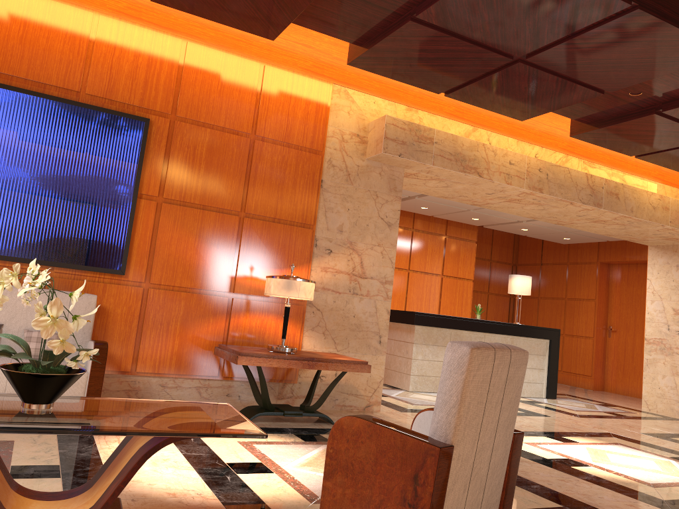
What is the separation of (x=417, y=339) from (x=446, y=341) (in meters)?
0.53

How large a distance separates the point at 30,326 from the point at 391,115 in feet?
13.9

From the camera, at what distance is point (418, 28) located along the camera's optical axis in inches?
182

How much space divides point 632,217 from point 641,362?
5.04 metres

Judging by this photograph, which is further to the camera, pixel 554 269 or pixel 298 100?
pixel 554 269

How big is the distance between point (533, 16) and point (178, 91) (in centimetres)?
327

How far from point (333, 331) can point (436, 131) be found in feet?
8.18

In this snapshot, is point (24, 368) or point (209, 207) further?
point (209, 207)

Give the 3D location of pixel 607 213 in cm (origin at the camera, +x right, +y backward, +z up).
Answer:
(361, -791, 24)

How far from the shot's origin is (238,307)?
5727 millimetres

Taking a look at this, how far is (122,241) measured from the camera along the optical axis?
5.24m

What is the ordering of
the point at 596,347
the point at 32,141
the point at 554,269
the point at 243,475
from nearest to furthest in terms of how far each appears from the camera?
the point at 243,475 → the point at 32,141 → the point at 596,347 → the point at 554,269

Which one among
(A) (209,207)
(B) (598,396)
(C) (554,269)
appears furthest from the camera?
(C) (554,269)

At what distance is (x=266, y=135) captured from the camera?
5989 mm

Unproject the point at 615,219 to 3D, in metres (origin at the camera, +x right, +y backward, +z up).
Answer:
(3.87, -8.24, 0.17)

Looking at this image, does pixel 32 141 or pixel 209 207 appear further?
pixel 209 207

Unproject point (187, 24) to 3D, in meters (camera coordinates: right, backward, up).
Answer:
(-1.48, -5.73, 2.02)

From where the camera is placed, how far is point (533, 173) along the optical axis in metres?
7.21

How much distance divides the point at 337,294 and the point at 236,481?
10.0ft

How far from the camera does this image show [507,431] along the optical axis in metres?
2.59

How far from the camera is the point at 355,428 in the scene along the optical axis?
247 centimetres

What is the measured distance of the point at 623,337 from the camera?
1210 cm

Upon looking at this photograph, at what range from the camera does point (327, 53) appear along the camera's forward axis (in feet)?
21.0
